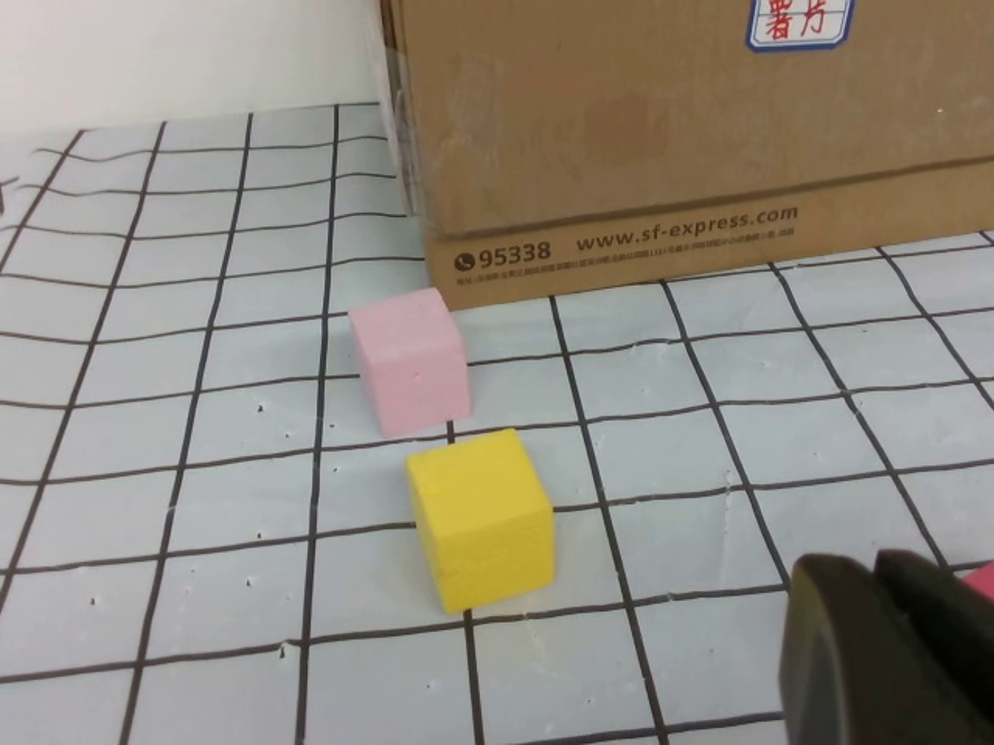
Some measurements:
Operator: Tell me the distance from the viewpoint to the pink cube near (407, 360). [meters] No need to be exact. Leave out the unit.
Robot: 0.32
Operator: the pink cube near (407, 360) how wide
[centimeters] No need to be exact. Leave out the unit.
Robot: 4
